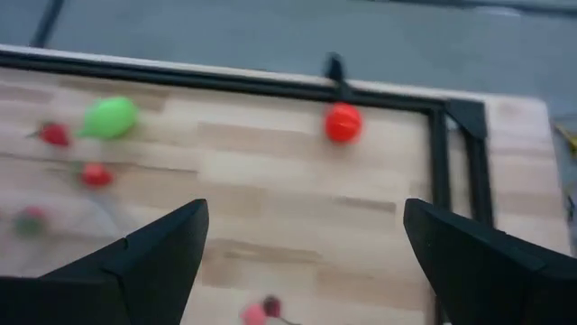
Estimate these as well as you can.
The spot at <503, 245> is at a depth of 7.0 cm.
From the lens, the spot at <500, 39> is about 154.2 cm away.
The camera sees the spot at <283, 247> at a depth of 38.3 cm.
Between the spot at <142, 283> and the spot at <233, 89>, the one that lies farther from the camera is the spot at <233, 89>.
